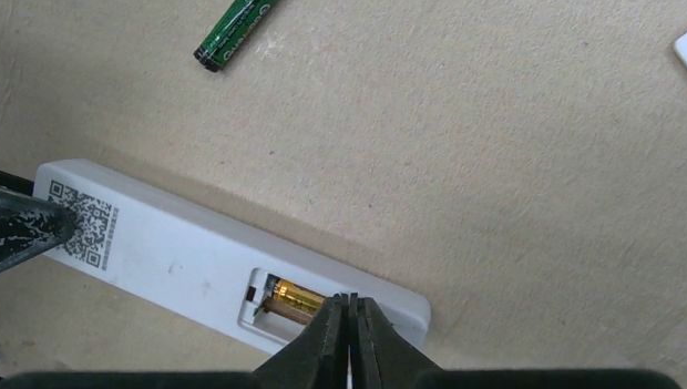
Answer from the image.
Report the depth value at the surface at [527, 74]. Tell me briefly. Approximately 15.2 cm.
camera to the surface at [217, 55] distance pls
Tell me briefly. Roughly 16.6 cm.
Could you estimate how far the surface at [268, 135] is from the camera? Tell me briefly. Looks like 17.5 cm.
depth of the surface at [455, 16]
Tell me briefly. Maybe 15.4 cm.
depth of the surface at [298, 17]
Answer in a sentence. Its depth is about 16.6 cm.
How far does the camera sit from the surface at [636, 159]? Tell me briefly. Looks like 14.9 cm.
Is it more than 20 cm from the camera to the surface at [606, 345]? no
